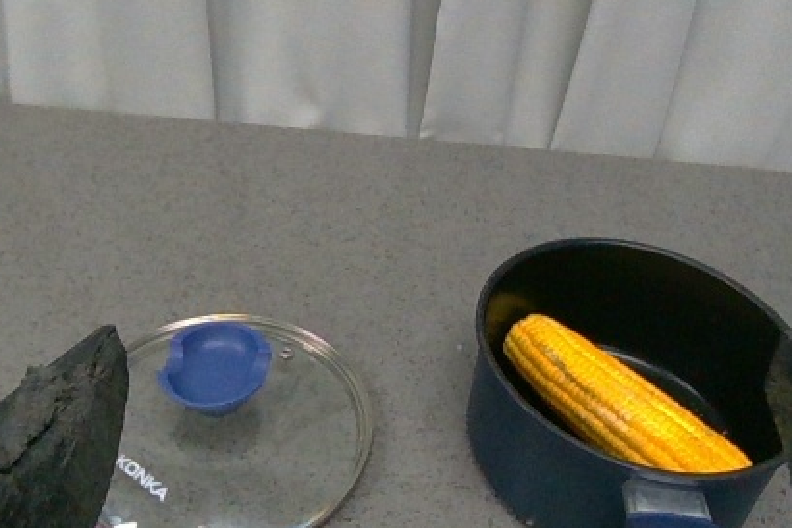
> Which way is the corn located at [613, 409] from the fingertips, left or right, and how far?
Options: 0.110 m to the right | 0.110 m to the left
0.110 m to the right
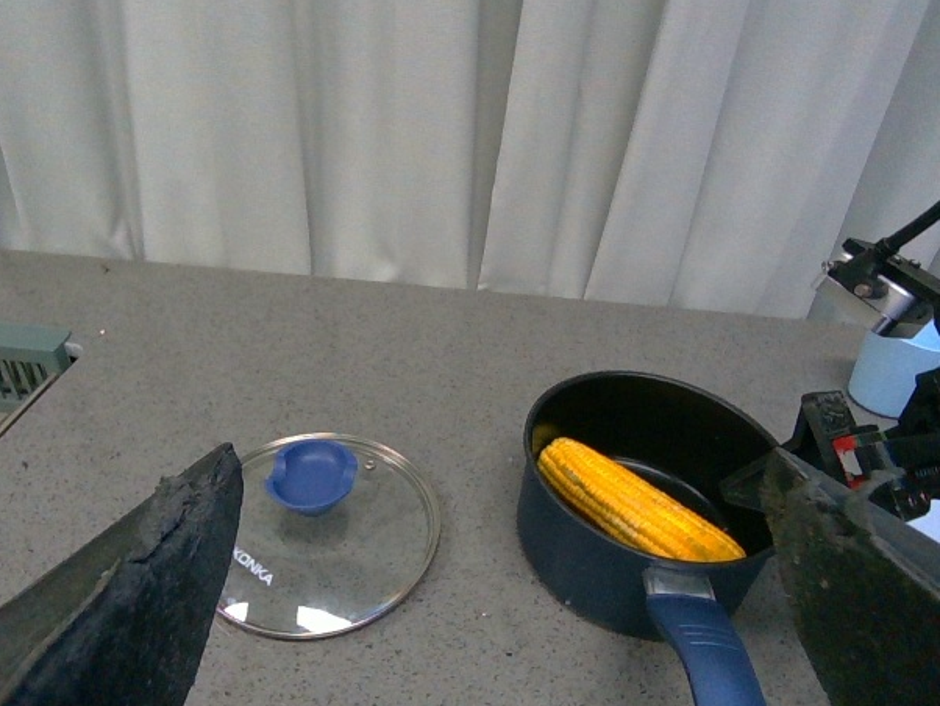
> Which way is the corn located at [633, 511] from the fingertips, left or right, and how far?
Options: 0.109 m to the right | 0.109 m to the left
0.109 m to the right
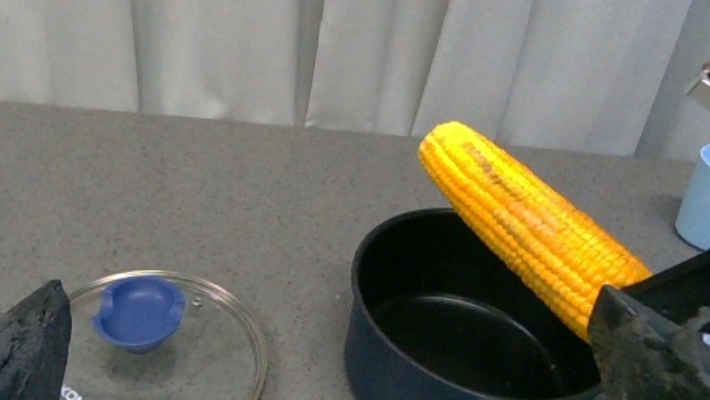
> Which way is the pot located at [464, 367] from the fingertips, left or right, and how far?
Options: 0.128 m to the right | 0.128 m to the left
0.128 m to the right
